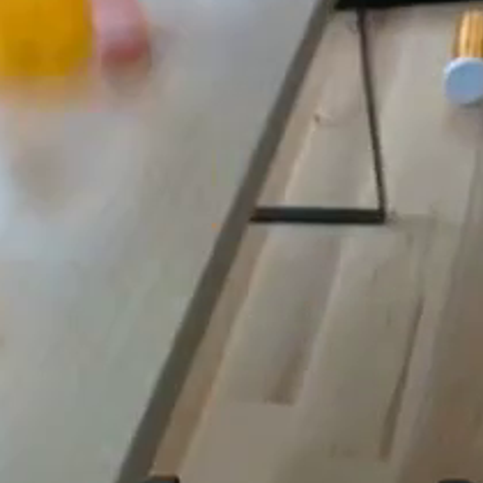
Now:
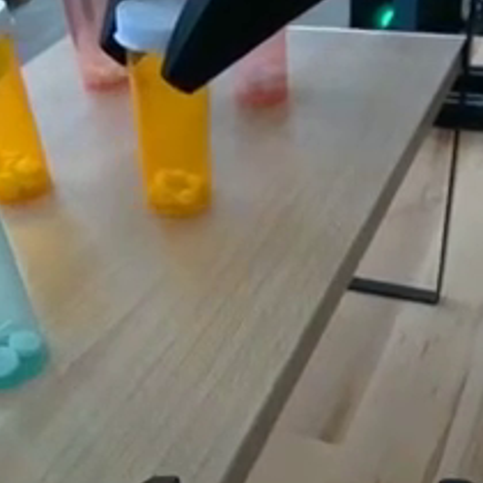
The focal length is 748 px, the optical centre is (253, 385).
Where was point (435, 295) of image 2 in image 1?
[380, 213]
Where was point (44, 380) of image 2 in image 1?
out of view
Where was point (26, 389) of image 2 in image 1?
out of view
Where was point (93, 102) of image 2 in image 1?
out of view
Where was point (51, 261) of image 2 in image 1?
out of view
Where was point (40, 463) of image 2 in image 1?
out of view
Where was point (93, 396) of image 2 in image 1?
out of view
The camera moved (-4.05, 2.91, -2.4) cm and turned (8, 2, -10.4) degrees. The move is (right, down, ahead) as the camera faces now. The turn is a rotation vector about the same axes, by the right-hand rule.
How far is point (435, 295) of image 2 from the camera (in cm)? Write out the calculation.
In image 1: (380, 213)
Lens distortion: small
Corrected for the turn = (380, 213) rotated by (-8, -2, 10.4) degrees = (370, 343)
Shift in x = 370 - 435 = -65 px
Pixels from centre = 370 - 253 = 117 px
Depth = (focal length · move right - pixels from centre · move ahead) / shift = (748 · (-4.05) - 117 · (-2.4)) / (-65) = (-3029.4 - (-280.8)) / (-65) = -2748.6 / (-65) = 42.3 cm
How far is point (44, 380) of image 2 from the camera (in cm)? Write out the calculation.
In image 1: out of view, so can't triangulate
Estimated depth ≈ 19.2 cm
